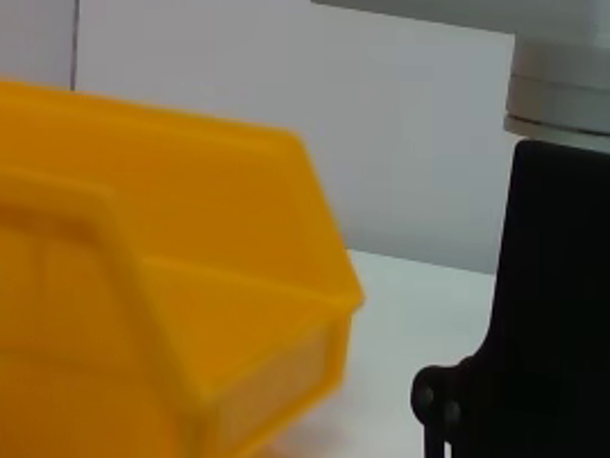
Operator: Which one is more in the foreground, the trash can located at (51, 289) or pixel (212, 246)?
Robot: trash can located at (51, 289)
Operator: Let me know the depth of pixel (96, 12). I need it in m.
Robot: 0.874
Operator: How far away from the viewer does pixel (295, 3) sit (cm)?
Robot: 84.4
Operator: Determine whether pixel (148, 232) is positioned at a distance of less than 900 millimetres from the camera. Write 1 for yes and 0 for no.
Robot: 1
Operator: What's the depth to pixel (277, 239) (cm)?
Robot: 53.9
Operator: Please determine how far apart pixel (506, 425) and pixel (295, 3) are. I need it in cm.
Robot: 53.4
